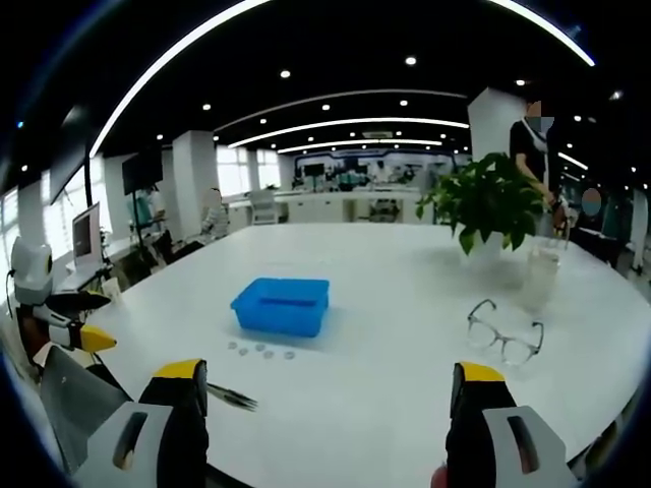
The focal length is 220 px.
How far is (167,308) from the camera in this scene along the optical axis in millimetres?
435

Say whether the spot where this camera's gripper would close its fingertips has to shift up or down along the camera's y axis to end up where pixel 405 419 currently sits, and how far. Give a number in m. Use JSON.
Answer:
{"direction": "down", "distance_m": 0.123}

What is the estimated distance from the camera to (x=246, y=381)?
0.844 ft

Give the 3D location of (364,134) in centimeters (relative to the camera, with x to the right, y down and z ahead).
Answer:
(96.1, -329.8, 485.2)

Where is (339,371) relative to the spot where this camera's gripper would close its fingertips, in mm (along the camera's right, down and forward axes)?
(12, 94, 150)

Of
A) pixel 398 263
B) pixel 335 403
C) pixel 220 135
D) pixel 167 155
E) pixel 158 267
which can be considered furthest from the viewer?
pixel 220 135

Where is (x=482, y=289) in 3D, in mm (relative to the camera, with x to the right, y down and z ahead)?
(380, 69, 426)

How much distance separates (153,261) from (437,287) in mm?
2590

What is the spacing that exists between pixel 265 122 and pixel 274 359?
5256 millimetres

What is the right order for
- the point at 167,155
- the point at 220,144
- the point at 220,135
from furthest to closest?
the point at 220,144 > the point at 220,135 > the point at 167,155

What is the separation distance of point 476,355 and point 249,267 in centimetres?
64.3

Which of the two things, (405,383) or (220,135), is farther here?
(220,135)

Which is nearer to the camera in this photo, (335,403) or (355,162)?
(335,403)

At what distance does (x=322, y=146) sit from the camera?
5211 millimetres

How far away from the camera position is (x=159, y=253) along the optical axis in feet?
6.226

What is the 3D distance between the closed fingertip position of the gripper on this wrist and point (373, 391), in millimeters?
163

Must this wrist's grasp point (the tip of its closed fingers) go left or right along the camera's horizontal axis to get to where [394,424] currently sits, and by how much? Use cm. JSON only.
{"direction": "right", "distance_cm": 7.2}

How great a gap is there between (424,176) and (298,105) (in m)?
2.775

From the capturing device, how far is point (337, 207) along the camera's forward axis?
108.10 inches

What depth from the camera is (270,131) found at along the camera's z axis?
4538 millimetres

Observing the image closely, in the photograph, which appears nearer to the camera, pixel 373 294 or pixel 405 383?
pixel 405 383

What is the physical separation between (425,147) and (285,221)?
4221 mm

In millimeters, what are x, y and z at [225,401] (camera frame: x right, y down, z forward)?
(-138, 189, 221)

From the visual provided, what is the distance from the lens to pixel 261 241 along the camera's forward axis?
94.5 cm

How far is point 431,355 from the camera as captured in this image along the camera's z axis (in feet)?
0.913

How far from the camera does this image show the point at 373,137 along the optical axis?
4.849 meters

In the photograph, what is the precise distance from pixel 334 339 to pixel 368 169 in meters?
5.576
